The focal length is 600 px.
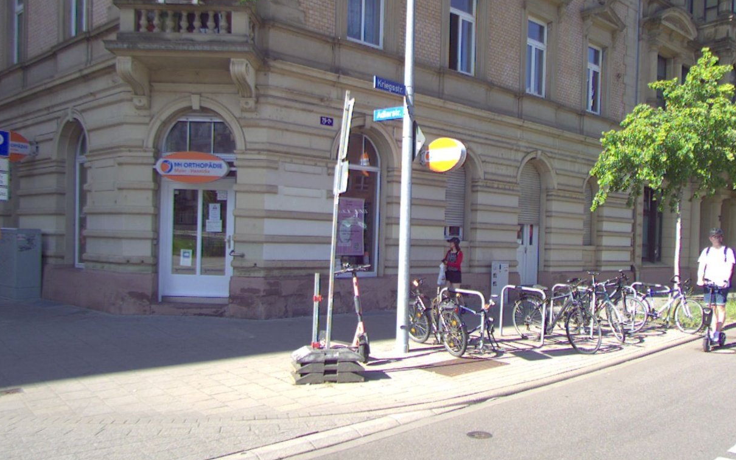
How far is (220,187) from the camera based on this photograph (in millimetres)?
11479

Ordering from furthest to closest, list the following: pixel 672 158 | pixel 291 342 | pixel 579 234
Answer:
1. pixel 579 234
2. pixel 672 158
3. pixel 291 342

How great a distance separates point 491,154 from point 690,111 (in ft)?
14.9

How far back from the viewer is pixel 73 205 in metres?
13.4

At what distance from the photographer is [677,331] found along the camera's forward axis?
11853 millimetres

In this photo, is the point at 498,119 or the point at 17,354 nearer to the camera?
the point at 17,354

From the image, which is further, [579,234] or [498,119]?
[579,234]

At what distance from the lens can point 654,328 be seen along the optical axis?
11.7 metres

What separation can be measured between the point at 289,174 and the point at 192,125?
349 cm

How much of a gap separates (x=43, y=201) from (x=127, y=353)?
7546 millimetres

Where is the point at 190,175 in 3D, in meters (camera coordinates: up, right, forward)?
(0.94, -3.19, 10.95)

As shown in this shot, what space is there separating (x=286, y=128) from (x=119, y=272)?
3971mm

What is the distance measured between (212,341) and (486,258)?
26.8 feet

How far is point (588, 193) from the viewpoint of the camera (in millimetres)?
17790

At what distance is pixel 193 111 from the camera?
11324 millimetres

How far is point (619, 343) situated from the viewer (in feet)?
32.7

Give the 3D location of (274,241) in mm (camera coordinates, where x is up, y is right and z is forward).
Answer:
(-213, -1727, 11207)

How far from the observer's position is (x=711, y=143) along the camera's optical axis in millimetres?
14164

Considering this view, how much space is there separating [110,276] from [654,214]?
1757 centimetres

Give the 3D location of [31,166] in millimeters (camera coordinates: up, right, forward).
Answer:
(1407, -7772, 14144)

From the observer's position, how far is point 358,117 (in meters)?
12.4

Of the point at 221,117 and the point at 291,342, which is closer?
the point at 291,342

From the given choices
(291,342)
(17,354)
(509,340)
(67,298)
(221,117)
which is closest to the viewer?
(17,354)
